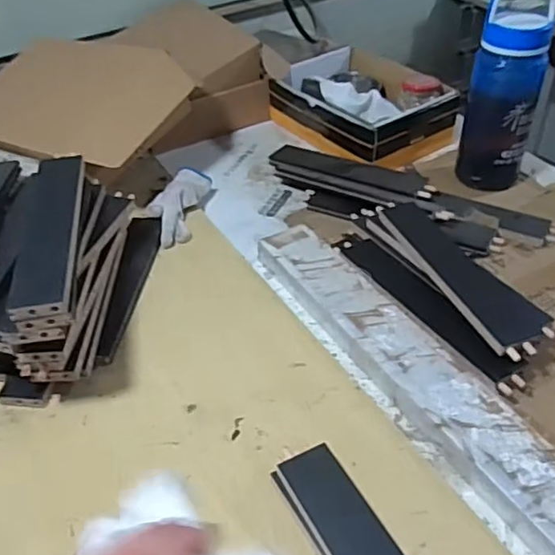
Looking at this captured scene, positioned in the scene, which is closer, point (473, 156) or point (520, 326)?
point (520, 326)

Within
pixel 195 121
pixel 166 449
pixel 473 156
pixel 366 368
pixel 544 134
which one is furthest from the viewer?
pixel 544 134

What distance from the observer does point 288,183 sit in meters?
1.06

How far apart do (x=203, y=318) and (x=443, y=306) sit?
304mm

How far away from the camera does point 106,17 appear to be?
4.800 ft

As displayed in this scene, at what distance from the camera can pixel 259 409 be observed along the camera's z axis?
2.216 ft

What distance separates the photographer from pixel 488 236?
896 mm

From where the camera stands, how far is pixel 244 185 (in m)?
1.06

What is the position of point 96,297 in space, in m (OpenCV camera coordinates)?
(-0.230, 0.026, 0.767)

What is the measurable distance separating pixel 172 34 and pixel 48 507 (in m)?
1.01

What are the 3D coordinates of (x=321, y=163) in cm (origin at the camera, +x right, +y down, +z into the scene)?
(7.4, -19.3, 103.8)

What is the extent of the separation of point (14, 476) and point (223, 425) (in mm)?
222

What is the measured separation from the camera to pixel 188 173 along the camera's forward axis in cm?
100.4

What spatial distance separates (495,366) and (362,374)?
149 mm

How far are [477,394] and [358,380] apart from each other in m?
0.14

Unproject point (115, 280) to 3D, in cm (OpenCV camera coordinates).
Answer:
(-22.5, 0.4, 83.5)

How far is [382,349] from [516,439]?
172mm

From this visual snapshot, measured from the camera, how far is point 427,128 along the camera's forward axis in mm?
1096

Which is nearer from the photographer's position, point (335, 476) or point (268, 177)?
point (335, 476)

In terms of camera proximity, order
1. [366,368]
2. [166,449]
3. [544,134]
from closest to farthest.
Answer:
[166,449]
[366,368]
[544,134]

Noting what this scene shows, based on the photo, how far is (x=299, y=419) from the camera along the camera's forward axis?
2.174 ft

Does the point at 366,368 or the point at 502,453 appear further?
the point at 366,368

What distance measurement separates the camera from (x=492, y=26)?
898mm
